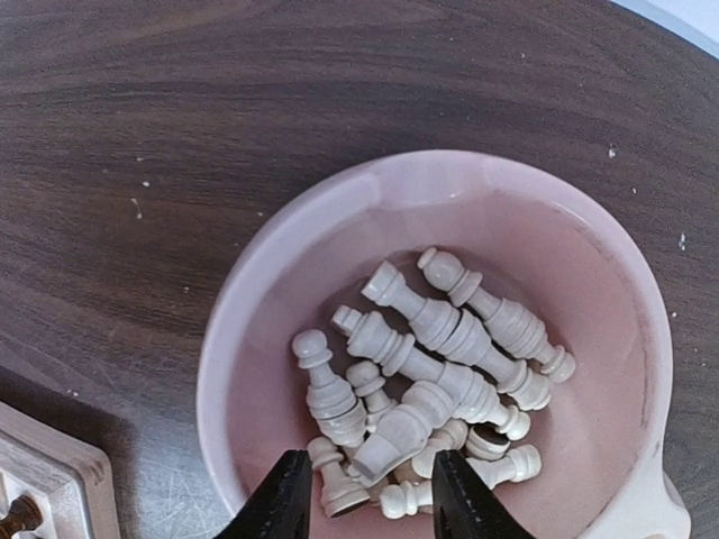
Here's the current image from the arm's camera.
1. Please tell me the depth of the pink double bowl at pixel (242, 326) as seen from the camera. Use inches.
3.4in
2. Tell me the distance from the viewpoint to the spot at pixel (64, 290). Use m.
0.133m
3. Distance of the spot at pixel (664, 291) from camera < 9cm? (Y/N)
N
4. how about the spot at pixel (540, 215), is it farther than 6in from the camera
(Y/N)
N
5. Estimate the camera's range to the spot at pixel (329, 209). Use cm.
8.8cm
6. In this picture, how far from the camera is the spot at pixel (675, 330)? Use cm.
14.1cm
